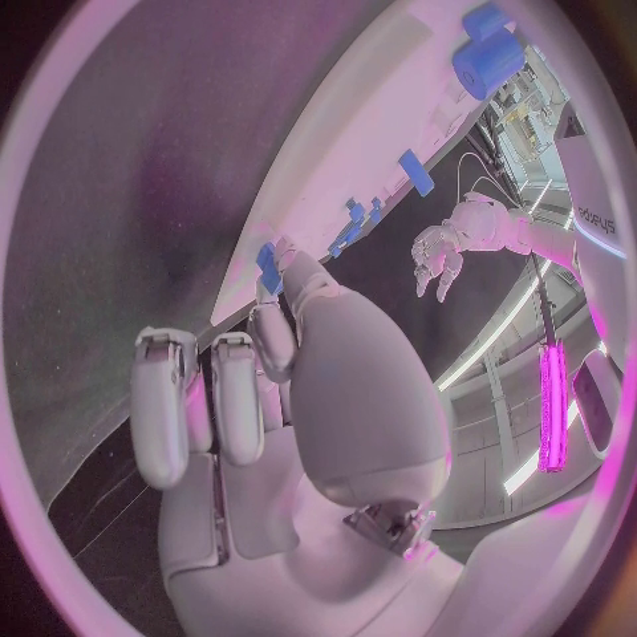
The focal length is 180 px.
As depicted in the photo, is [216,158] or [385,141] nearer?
[216,158]

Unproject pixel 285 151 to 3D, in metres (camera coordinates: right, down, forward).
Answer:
(-0.012, -0.059, 0.066)

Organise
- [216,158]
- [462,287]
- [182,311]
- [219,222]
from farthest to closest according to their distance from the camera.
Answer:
[462,287]
[182,311]
[219,222]
[216,158]

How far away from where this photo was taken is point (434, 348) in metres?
1.15

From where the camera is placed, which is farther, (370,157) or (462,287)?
(462,287)

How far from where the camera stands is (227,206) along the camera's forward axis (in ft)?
0.24

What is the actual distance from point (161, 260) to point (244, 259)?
6.1cm

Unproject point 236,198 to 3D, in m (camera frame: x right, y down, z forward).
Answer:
(-0.036, -0.045, 0.073)

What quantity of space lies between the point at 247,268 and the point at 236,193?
0.225 feet

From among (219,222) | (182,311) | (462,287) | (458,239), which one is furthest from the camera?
(462,287)

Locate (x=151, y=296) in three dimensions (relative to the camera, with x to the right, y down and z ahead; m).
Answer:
(-0.082, -0.009, 0.070)

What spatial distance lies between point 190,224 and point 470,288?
1.50 meters

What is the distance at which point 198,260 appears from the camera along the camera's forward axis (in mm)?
84

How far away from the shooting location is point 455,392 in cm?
209.5

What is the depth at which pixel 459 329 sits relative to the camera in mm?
1076

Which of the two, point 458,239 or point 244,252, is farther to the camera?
point 458,239

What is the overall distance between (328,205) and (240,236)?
6.4 centimetres

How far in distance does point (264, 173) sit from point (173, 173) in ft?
0.15

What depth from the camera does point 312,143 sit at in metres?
0.06

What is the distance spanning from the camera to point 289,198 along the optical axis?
8.1cm

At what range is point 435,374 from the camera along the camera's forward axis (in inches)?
47.36

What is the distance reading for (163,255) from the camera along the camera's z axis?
0.198 feet

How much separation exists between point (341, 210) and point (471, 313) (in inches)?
57.49
